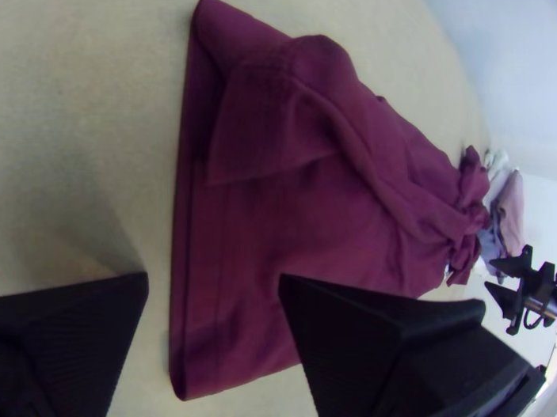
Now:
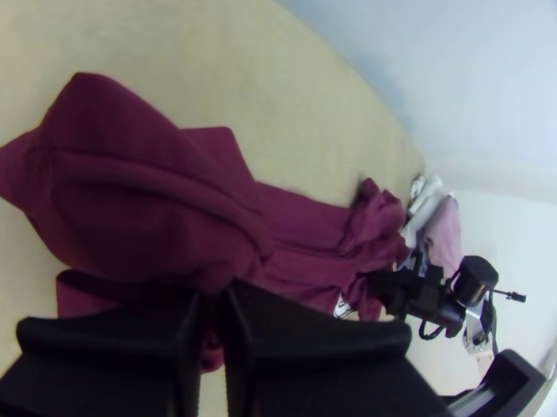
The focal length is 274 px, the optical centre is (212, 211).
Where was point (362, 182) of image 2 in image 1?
[465, 148]
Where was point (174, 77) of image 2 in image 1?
[376, 27]
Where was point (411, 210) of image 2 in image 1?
[488, 180]
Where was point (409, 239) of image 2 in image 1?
[487, 207]
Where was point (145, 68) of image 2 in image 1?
[358, 12]
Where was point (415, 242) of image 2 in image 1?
[490, 210]
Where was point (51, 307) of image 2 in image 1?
hidden
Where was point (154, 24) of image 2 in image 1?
out of view
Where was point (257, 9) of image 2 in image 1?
out of view
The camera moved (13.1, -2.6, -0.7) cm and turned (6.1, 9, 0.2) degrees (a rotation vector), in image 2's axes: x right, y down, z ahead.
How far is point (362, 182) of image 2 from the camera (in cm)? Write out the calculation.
Match in image 1: (465, 148)
Lens distortion: too large to triangulate
Depth by eye: about 37.4 cm
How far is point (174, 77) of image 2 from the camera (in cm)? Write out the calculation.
Match in image 1: (376, 27)
Lens distortion: too large to triangulate
Depth by eye: about 19.0 cm
